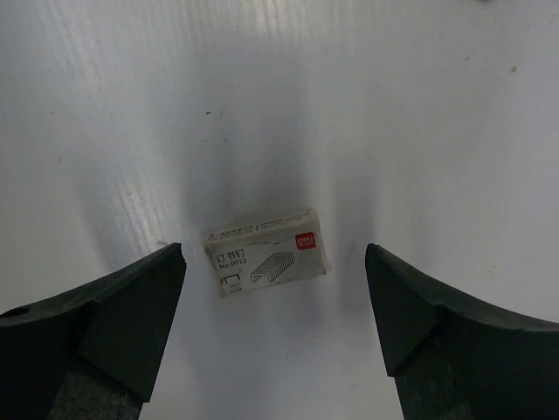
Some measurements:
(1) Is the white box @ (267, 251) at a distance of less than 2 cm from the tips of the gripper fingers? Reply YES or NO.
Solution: YES
